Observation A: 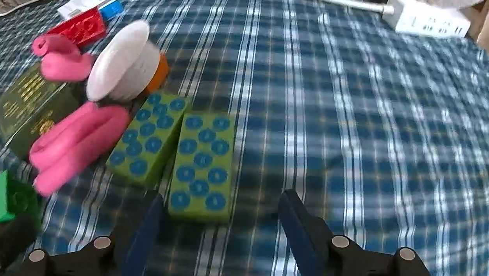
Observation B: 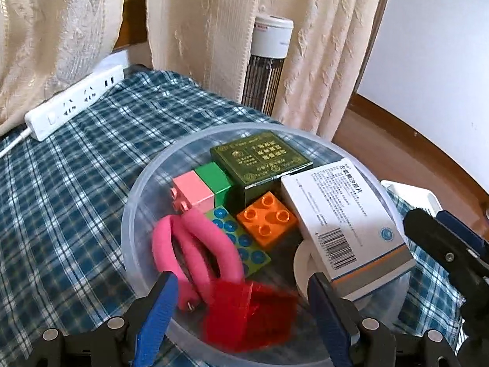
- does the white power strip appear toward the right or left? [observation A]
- Right
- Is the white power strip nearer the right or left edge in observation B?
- Left
